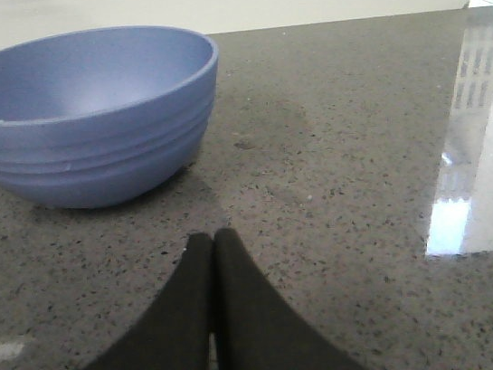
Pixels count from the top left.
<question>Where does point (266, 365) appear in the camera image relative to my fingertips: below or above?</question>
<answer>In the camera image, point (266, 365) is below the fingertips.</answer>
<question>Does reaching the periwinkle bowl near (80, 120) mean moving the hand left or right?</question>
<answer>Left for the periwinkle bowl near (80, 120).</answer>
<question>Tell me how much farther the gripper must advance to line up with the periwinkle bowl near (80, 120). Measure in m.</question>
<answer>Roughly 0.071m.</answer>
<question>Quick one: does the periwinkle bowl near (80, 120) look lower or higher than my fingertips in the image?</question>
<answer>In the image, the periwinkle bowl near (80, 120) appears higher than the fingertips.</answer>
